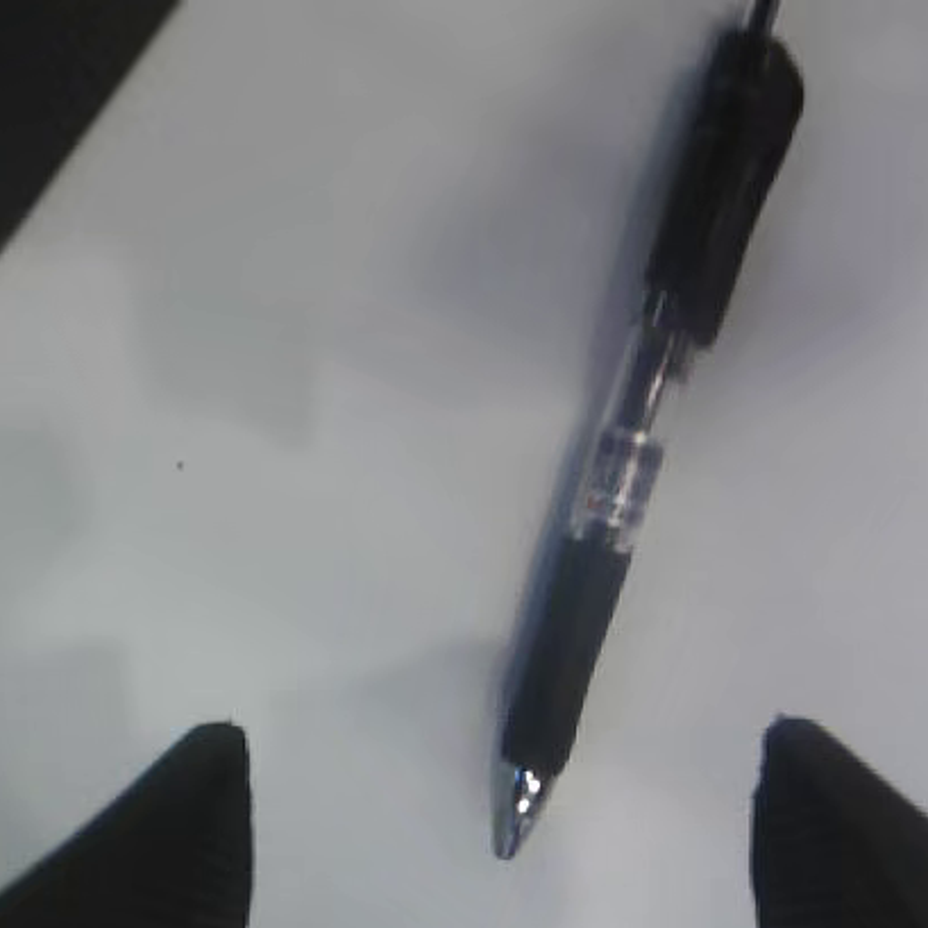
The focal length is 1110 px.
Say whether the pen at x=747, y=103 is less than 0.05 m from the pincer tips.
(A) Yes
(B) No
B
